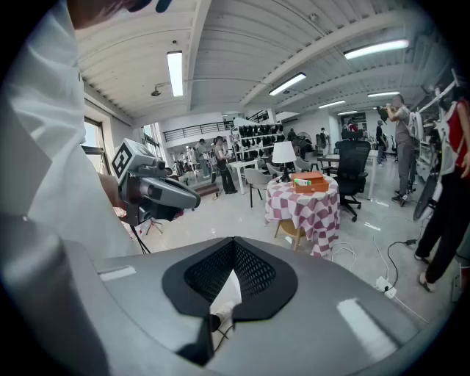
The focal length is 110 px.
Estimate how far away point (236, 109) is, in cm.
363.7
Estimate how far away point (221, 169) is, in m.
3.079
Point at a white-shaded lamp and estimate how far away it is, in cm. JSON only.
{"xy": [284, 153], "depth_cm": 86.4}
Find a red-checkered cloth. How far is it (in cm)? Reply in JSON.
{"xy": [308, 205], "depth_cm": 65.3}
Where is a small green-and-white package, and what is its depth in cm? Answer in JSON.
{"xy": [300, 181], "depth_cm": 75.0}
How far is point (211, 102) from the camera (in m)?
3.241
